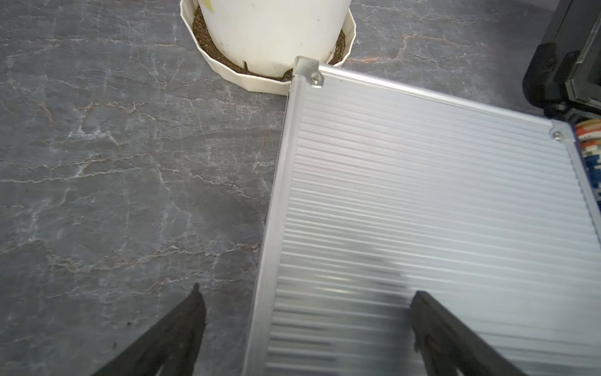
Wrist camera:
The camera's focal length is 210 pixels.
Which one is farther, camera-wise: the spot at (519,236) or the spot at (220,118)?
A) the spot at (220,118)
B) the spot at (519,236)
A
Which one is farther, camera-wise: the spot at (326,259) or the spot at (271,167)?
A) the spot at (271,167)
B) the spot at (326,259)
A
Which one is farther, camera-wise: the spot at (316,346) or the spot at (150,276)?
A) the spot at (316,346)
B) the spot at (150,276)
B
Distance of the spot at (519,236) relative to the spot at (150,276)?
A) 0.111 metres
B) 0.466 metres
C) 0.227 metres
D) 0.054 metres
C
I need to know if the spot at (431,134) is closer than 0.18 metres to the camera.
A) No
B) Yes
B
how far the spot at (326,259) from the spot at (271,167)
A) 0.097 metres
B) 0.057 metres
A
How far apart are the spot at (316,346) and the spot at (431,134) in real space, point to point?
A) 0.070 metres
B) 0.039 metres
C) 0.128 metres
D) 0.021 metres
C
